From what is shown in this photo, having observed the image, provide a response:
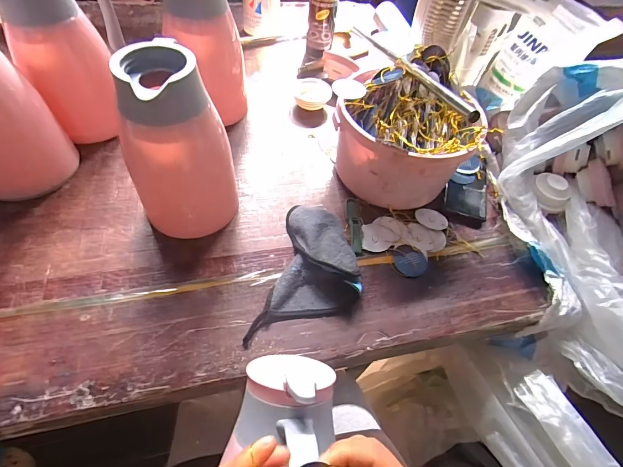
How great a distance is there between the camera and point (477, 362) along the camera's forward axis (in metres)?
0.518

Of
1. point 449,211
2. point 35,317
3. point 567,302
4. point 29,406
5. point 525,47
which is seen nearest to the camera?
point 29,406

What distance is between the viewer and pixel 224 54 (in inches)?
23.20

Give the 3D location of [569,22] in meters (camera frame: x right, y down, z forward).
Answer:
(1.040, -0.851, 1.384)

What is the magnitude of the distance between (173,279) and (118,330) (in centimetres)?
8.7

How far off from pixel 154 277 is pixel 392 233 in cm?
35.0

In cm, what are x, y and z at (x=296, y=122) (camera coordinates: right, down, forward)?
(-3.1, -22.8, 70.6)

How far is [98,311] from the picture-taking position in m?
0.426

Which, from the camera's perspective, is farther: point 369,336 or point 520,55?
point 520,55

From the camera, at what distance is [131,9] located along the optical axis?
2.882ft

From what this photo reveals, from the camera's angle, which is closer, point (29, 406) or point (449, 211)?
point (29, 406)

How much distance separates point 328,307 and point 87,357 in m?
0.292

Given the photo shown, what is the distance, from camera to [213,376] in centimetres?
39.9

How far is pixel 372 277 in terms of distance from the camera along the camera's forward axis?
496 millimetres

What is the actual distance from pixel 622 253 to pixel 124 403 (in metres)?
0.782

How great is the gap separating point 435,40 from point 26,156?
0.823m

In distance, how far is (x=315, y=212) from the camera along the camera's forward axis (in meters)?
0.512

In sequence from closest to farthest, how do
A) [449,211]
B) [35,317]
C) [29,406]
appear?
[29,406] < [35,317] < [449,211]

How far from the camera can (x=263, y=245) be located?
511mm

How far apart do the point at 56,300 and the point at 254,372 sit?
0.291 meters

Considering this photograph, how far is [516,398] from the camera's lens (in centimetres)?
47.7

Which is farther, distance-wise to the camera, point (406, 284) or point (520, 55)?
point (520, 55)

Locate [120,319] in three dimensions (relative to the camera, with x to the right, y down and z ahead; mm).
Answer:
(-236, 106, 424)
